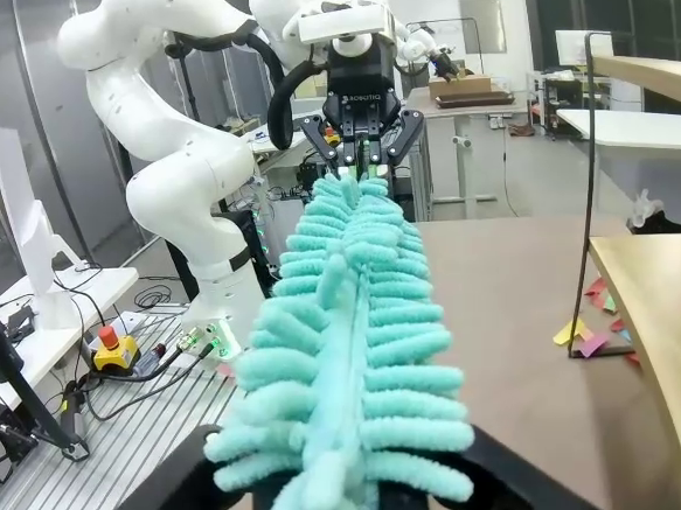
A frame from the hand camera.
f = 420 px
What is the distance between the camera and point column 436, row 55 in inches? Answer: Approx. 73.4 inches
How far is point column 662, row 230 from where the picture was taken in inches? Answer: Approx. 56.6 inches
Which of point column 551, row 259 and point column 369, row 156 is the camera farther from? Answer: Point column 551, row 259
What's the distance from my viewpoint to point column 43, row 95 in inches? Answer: Approx. 99.9 inches
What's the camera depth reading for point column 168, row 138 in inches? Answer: Approx. 25.7 inches
